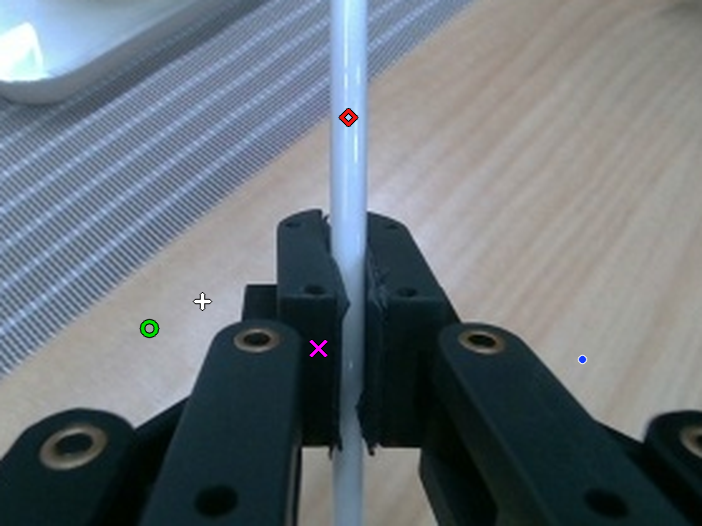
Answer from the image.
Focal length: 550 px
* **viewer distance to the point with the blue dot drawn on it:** 179 mm
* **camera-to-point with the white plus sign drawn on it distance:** 172 mm
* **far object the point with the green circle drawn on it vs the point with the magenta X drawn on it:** The point with the green circle drawn on it
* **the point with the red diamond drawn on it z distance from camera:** 84 mm
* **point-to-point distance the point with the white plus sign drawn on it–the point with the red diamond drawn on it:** 105 mm
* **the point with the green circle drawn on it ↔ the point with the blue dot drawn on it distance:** 137 mm
